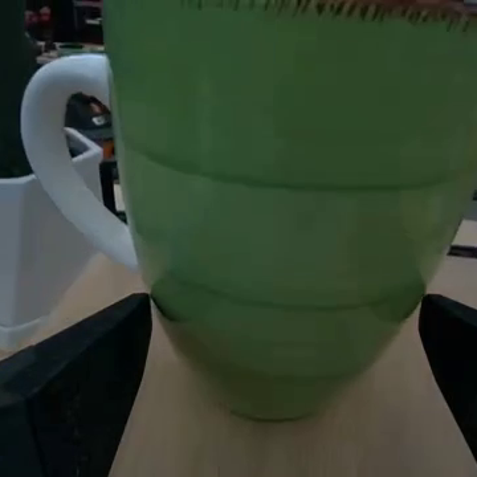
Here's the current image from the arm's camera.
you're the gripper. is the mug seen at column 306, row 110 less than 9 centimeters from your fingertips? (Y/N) Y.
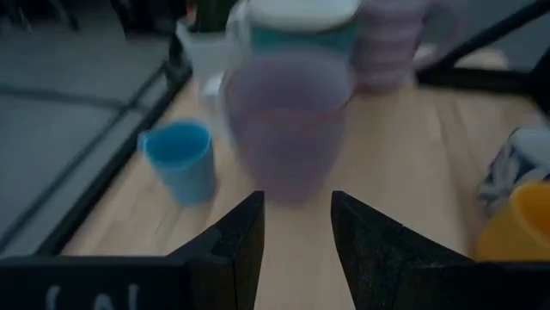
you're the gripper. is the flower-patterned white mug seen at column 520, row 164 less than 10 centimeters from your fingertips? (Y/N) N.
